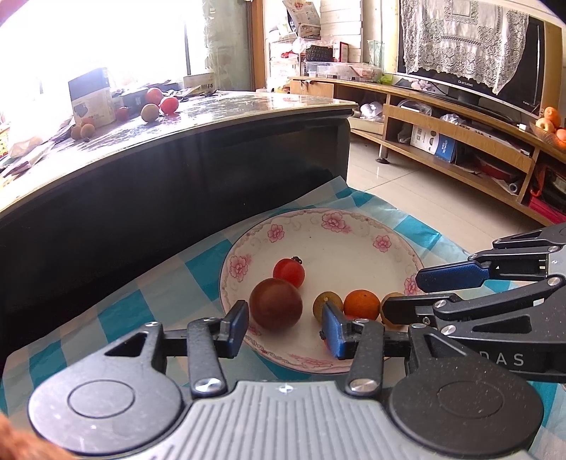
depth of pixel [221, 109] - 0.283m.
pixel [460, 82] camera depth - 0.820m.
pixel [201, 180] z distance from camera - 0.248m.
